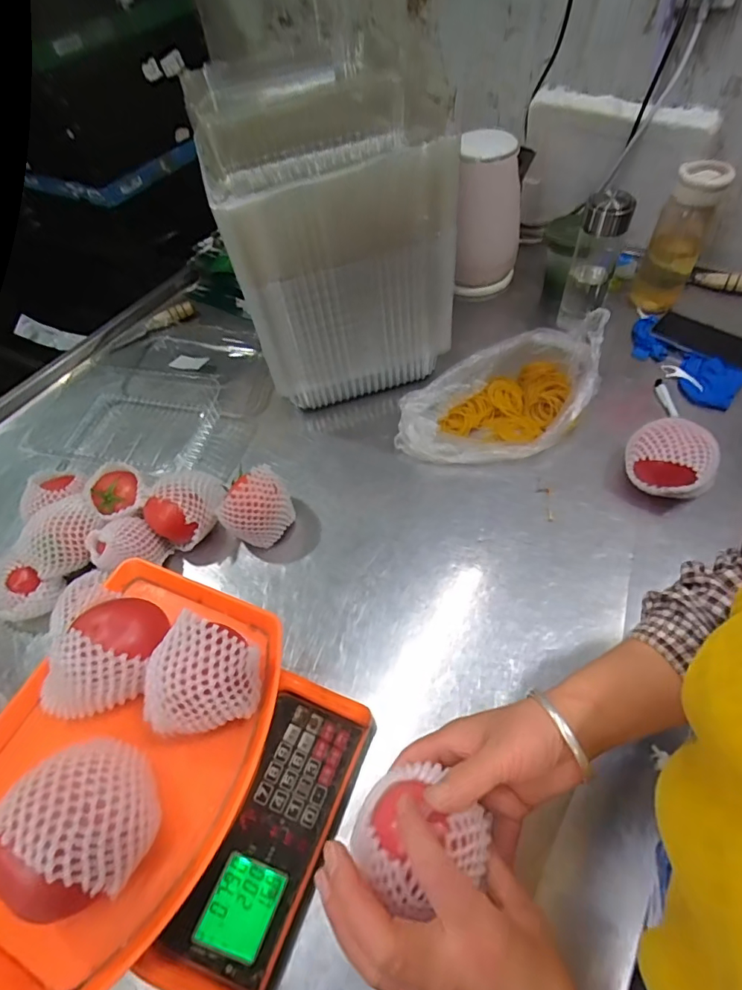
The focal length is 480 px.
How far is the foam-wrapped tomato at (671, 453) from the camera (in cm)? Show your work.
Opposite edges: (624, 458), (720, 458)
Physical size ~ 11.7 cm
Apparent size = 720 - 624 = 96 px
Distance = focal length * physical size / apparent size = 480 * 11.7 / 96 = 58.5 cm
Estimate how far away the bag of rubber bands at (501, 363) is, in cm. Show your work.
Opposite edges: (394, 438), (598, 370)
Physical size ~ 30.1 cm
Apparent size = sqrt((598 - 394)**2 + (438 - 370)**2) = 215 px
Distance = focal length * physical size / apparent size = 480 * 30.1 / 215 = 67.2 cm
